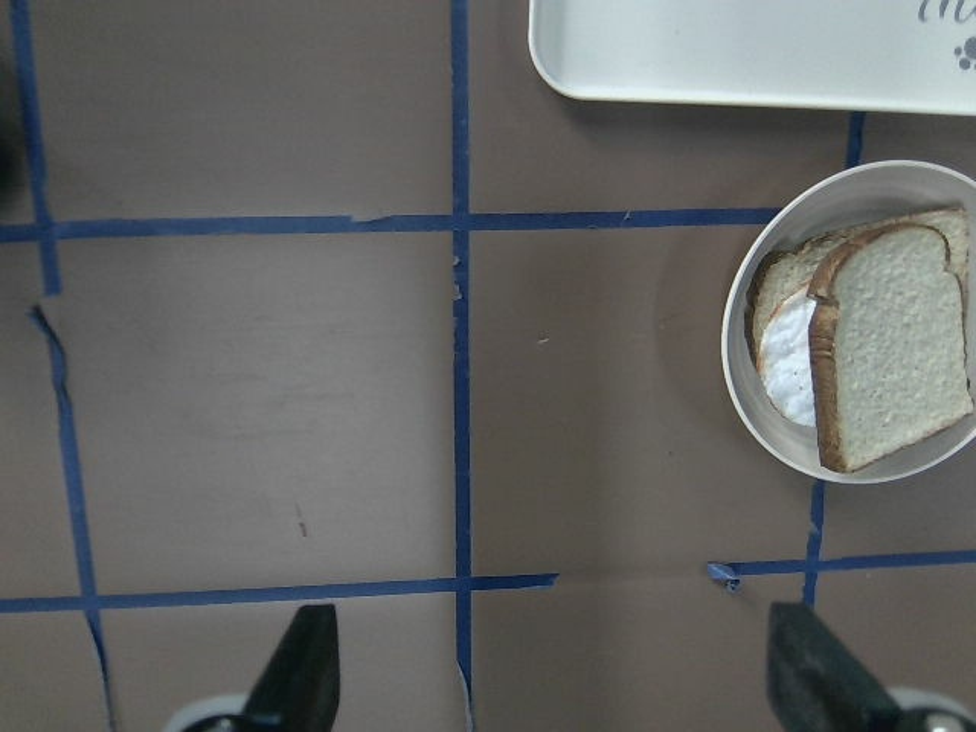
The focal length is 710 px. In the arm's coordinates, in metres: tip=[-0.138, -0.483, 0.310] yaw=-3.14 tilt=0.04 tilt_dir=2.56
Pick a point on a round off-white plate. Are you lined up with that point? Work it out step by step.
Round off-white plate: at (886, 189)
Spot straight below the gripper: (499, 397)
Error right in the image: about 0.233 m
Error up in the image: about 0.123 m
Image right, in the arm's axes = (cos(yaw), sin(yaw)) = (cos(-3.14), sin(-3.14)) = (-1.000, -0.002)
Image up, in the arm's axes = (-sin(yaw), cos(yaw)) = (0.002, -1.000)
Move = error right * image right + error up * image up = 0.233 * (-1.000, -0.002) + 0.123 * (0.002, -1.000) = (-0.233, -0.123) m
New position = tip + move = (-0.138, -0.483) + (-0.233, -0.123) = (-0.371, -0.606) m
Length of the move = sqrt((-0.233)^2 + (-0.123)^2) = 0.263 m
Lined up (within 0.02 m)? 0.263 >= 0.02, so no
